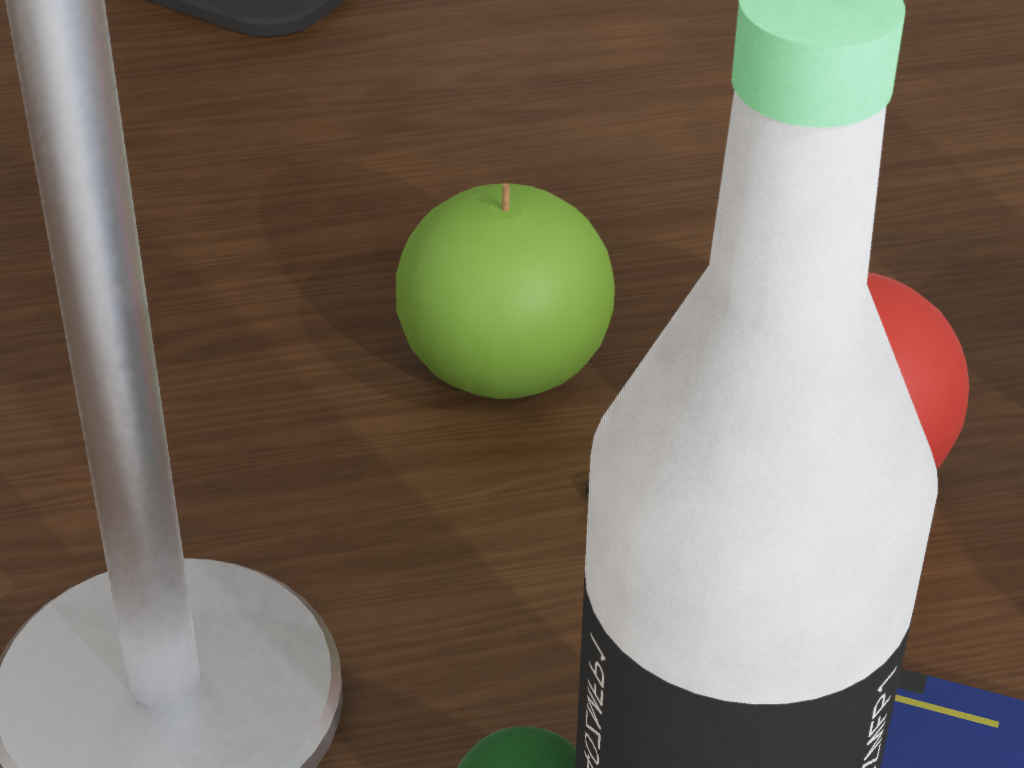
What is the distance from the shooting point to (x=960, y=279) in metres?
0.790

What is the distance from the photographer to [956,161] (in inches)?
33.55

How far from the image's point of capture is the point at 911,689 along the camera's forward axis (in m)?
0.579

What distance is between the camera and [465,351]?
692 mm

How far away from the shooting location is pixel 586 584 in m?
0.456

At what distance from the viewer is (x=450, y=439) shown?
2.348 ft

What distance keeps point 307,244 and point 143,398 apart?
28.4 cm

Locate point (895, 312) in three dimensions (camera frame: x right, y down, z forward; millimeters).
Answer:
(127, -24, 655)

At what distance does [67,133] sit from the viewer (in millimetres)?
467

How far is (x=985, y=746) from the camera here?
56.3 cm

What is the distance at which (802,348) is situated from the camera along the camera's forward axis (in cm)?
39.1

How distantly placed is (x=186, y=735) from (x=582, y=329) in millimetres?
203

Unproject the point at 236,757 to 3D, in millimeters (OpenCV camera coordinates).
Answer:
(-82, 111, 589)

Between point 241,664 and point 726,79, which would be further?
point 726,79

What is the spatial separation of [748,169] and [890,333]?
28.6 centimetres

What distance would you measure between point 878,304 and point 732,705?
0.835 ft

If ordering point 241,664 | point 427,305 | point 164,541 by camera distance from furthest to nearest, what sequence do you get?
point 427,305
point 241,664
point 164,541

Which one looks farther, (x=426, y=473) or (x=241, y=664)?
(x=426, y=473)

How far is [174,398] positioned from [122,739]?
0.561 feet

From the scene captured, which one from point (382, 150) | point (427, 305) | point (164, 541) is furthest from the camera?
point (382, 150)

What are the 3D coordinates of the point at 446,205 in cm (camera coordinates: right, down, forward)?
(-2.3, -6.4, 70.9)

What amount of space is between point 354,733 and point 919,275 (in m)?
0.315
